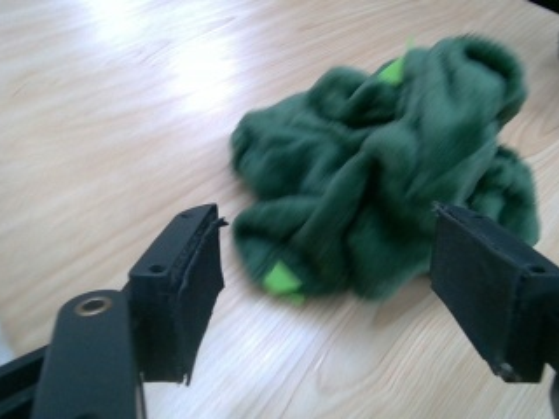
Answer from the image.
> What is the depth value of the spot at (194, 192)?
232 mm
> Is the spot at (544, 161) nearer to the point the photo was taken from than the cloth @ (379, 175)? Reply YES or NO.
NO
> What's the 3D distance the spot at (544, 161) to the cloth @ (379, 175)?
192 mm
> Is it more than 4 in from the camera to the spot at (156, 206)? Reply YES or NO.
YES
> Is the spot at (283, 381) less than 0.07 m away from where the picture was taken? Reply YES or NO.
NO
